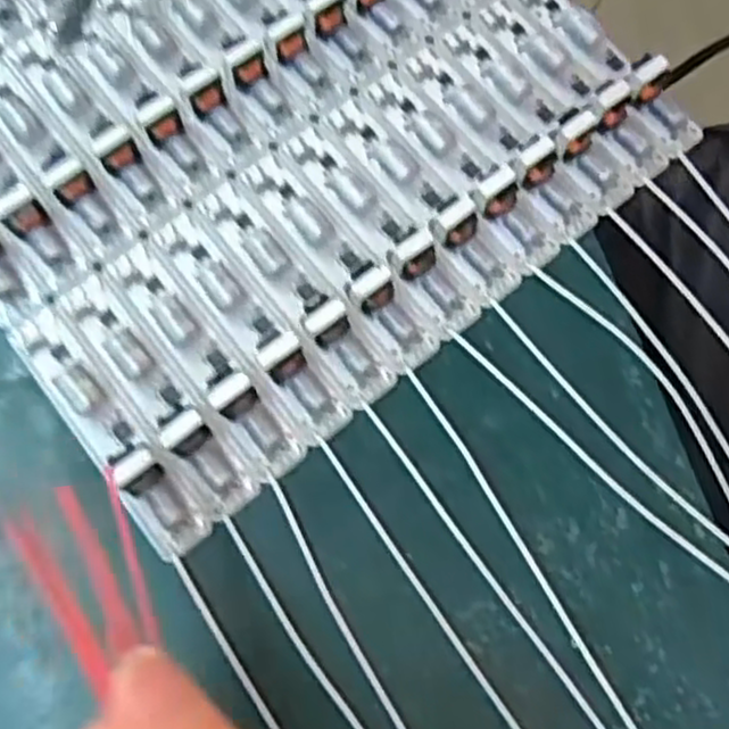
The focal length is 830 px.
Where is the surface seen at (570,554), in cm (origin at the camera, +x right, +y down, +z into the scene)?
(5.1, 4.6, 21.3)

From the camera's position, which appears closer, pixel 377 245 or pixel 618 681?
pixel 618 681

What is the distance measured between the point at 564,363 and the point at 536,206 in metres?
0.046

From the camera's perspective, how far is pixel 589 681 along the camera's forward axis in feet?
0.677

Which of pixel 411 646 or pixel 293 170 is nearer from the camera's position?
pixel 411 646

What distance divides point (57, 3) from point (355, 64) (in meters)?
0.093

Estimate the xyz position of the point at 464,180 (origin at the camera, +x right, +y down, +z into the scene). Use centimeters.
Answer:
(2.9, -5.4, 23.5)

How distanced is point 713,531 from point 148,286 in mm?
160

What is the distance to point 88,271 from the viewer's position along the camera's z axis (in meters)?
0.224

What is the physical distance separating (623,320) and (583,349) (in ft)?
0.047

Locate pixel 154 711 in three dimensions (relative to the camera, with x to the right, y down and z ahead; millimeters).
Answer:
(-37, 60, 150)

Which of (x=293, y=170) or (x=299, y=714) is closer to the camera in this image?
(x=299, y=714)

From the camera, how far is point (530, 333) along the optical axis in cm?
22.7

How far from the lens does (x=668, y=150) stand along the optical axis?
0.242 meters

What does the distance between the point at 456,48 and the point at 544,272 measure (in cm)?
7.6

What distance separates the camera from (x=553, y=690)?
206 millimetres

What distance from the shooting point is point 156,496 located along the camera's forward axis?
206 mm

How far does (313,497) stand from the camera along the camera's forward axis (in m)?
0.214

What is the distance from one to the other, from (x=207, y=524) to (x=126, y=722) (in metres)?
0.066

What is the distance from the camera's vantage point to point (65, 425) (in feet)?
0.702

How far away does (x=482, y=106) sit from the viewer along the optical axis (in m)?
0.233
